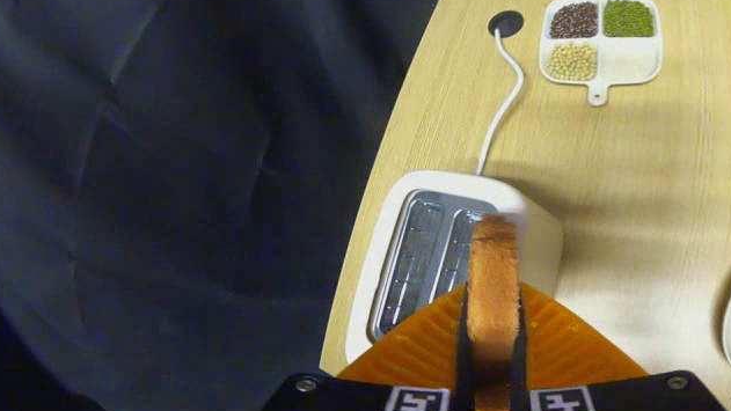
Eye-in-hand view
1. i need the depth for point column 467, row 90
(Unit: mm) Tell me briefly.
485 mm, roughly.
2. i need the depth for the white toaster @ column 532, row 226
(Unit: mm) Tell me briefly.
251 mm, roughly.
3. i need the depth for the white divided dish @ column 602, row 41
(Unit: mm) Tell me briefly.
352 mm, roughly.
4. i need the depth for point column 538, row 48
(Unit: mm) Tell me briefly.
429 mm, roughly.
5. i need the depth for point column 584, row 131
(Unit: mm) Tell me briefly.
371 mm, roughly.
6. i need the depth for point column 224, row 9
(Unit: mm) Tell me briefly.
683 mm, roughly.
